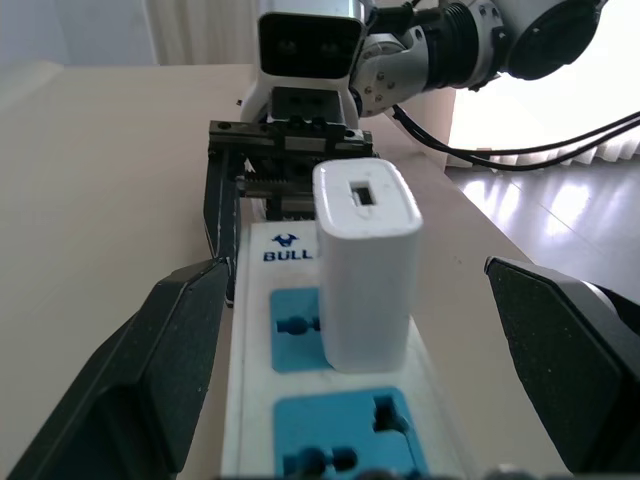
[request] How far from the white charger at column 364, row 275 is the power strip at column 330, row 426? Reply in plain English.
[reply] About 36 millimeters apart.
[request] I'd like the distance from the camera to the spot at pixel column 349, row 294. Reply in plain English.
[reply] Maybe 94 millimeters.
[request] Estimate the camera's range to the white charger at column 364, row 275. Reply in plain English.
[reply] 92 millimeters or so.
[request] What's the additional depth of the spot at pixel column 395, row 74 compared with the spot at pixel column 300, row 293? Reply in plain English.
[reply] Close to 146 millimeters.
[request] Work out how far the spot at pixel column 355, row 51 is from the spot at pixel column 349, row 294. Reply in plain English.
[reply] I'd say 121 millimeters.
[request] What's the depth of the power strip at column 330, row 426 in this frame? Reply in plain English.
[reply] Estimated at 92 millimeters.
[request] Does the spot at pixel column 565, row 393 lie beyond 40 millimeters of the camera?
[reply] yes
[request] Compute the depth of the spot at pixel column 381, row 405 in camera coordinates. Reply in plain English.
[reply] It's about 99 millimeters away.
